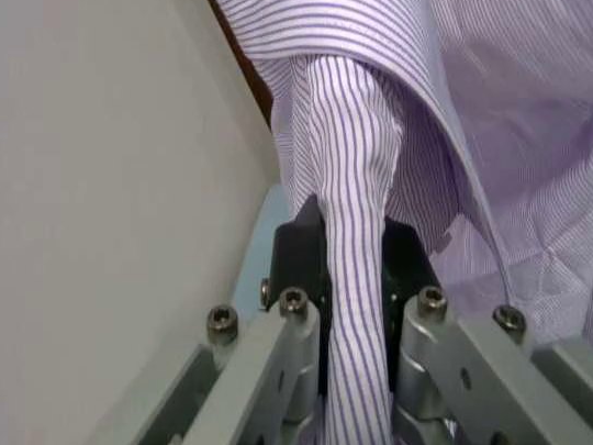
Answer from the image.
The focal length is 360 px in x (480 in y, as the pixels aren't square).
Q1. In this picture, how far from the camera is the surface at x=13, y=52 (centimetres)?
A1. 40.1

Q2. How far is the surface at x=48, y=26 located from the surface at x=13, y=52 (centimetres)?
A2. 5.8

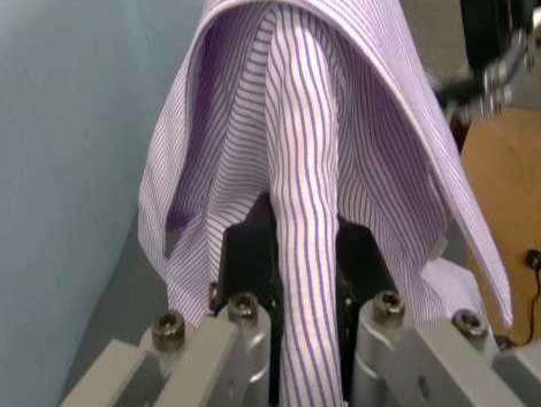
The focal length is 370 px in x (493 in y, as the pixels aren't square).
Q3. In this picture, how far from the camera is the surface at x=144, y=127 (centimetres)?
A3. 74.8

Q4. How far is the surface at x=94, y=313 located from the surface at x=526, y=209 (centimetres)?
A4. 123.1

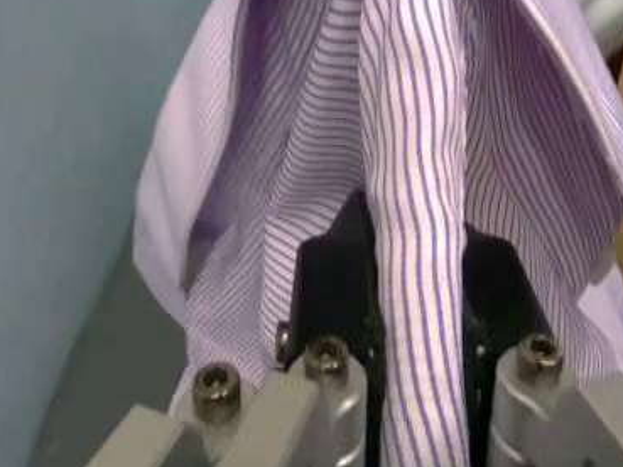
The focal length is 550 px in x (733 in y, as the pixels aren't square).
Q5. In this picture, how far from the camera is the surface at x=147, y=365 (centimetres)?
A5. 64.8

Q6. How far is the surface at x=125, y=314 located from the surface at x=90, y=31 (centimetres)?
A6. 26.1

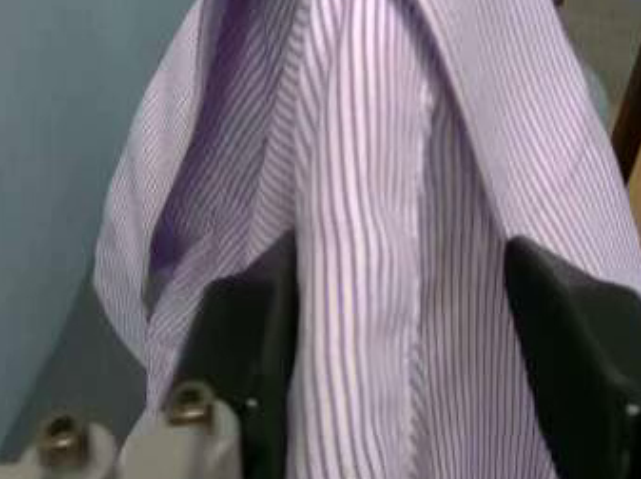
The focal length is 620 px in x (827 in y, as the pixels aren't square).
Q7. In this picture, how far from the camera is the surface at x=19, y=354 (centimetres)?
A7. 63.7

Q8. How far is the surface at x=90, y=21 located from the surface at x=35, y=10 (centimetres)?
A8. 8.2

